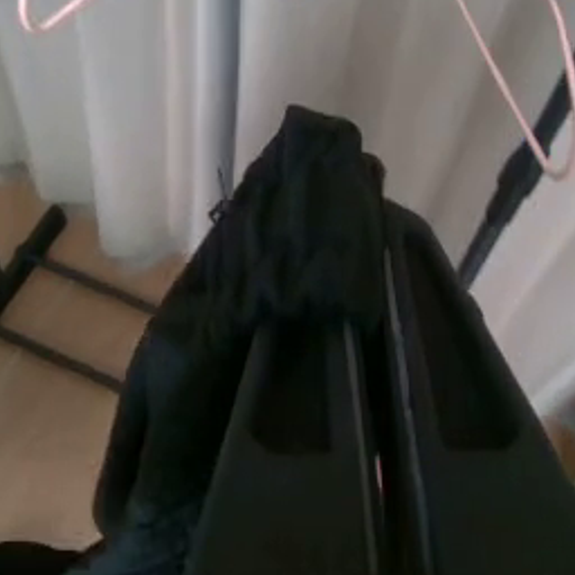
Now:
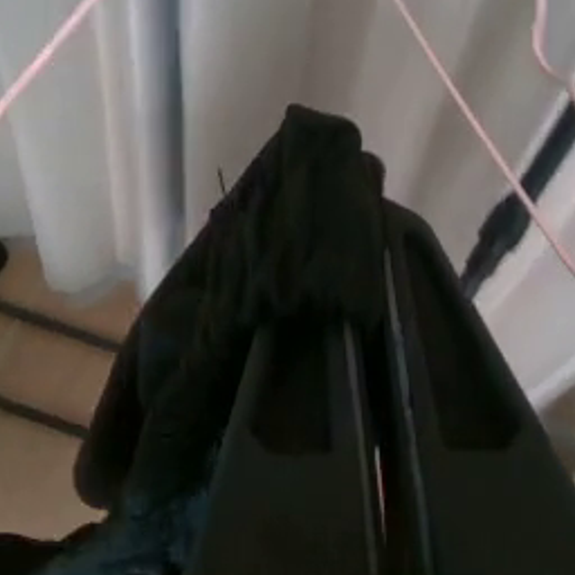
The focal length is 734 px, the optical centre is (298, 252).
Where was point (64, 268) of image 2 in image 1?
[118, 234]
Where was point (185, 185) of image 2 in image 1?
[235, 159]
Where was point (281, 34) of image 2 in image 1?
[332, 8]
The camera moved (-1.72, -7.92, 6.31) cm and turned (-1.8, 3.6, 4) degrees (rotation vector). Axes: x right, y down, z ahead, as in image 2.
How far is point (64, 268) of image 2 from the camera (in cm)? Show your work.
Match in image 1: (118, 234)
Lens distortion: small
With the camera's turn undone = (118, 234) rotated by (1.8, -3.6, -4) degrees = (66, 225)
Parallax in y = 225 - 268 = -43 px
Pixels from centre = 225 - 252 = -27 px
Depth = (focal length · move down - pixels from centre · move ahead) / parallax = (734 · (-7.92) - (-27) · 6.31) / (-43) = (-5813.28 - (-170.37)) / (-43) = -5642.91 / (-43) = 131.2 cm
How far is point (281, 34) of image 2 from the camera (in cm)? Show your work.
Match in image 1: (332, 8)
Lens distortion: small
With the camera's turn undone = (332, 8) rotated by (1.8, -3.6, -4) degrees = (268, -18)
Parallax in y = -18 - 34 = -52 px
Pixels from centre = -18 - 252 = -270 px
Depth = (focal length · move down - pixels from centre · move ahead) / parallax = (734 · (-7.92) - (-270) · 6.31) / (-52) = (-5813.28 - (-1703.7)) / (-52) = -4109.58 / (-52) = 79.0 cm
